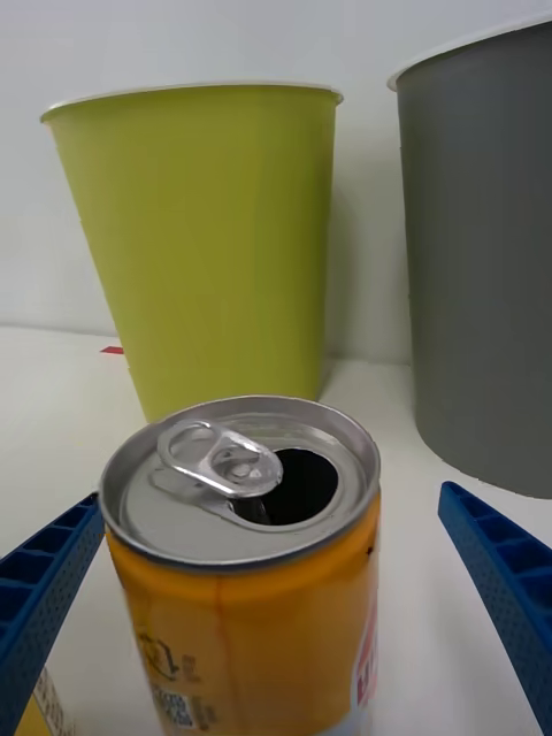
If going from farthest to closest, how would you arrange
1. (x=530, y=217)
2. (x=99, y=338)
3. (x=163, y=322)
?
1. (x=99, y=338)
2. (x=163, y=322)
3. (x=530, y=217)

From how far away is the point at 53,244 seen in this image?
56.9 cm

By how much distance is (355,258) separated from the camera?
42.5 centimetres

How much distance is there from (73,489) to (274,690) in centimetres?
26.5

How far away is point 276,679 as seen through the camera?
0.074 metres

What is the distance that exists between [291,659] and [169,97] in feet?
0.819

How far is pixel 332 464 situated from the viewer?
0.272ft

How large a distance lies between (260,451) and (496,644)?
16.6cm

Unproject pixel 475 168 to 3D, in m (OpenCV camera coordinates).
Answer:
(0.094, -0.094, 0.209)

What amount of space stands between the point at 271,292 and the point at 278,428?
214 mm

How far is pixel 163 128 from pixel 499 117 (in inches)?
6.41

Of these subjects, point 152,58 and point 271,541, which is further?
point 152,58

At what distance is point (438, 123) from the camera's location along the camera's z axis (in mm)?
217

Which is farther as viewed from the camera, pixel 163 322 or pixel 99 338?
pixel 99 338

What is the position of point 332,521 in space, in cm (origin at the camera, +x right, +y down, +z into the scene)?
(0.9, 2.4, 7.0)

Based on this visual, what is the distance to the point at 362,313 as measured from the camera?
0.445 meters

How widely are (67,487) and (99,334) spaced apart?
34.1cm

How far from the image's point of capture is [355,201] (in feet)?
1.323

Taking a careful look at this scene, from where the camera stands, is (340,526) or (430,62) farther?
(430,62)

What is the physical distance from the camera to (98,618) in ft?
0.685

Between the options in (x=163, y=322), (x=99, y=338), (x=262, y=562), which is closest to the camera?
(x=262, y=562)

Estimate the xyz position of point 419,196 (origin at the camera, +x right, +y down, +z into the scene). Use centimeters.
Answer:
(8.0, -9.6, 24.9)

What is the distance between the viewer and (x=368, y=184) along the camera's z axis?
393mm
